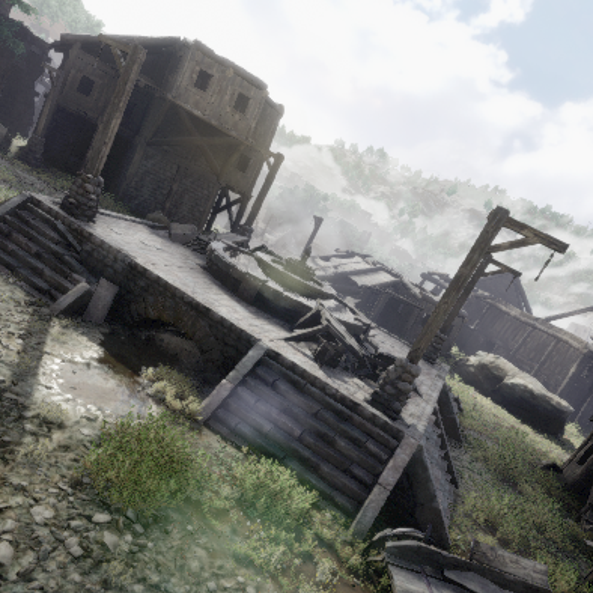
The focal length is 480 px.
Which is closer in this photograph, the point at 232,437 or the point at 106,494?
the point at 106,494

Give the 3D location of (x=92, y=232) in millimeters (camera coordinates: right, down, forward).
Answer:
(-5304, -1619, 12379)

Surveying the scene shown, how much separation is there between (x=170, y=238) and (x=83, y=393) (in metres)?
9.66

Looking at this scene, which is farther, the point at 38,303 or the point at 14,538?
the point at 38,303

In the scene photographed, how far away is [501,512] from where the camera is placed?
1137 cm

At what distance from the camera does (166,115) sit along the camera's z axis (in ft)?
86.7

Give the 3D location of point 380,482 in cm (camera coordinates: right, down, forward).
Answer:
(155, 350, 886)

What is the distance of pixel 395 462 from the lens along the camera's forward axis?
9115 mm

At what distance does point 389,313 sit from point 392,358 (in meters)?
20.0

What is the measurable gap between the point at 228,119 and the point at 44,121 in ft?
31.8

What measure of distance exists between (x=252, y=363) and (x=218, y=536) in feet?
13.7

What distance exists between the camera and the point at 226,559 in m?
6.23

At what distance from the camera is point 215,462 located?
817cm

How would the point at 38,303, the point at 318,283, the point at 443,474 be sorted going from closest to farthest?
the point at 38,303 < the point at 443,474 < the point at 318,283

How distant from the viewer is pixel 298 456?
920 cm

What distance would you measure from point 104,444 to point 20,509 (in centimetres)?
151

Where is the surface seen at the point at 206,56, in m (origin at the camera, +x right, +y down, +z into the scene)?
(-4.72, -12.32, 25.78)

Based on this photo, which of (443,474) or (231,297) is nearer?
(443,474)

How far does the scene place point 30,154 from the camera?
25.8m

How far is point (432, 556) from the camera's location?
7.25m

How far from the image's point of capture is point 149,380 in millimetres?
9822

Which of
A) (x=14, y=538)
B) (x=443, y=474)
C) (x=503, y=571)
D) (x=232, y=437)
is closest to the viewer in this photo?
(x=14, y=538)

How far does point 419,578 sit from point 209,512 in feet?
10.7
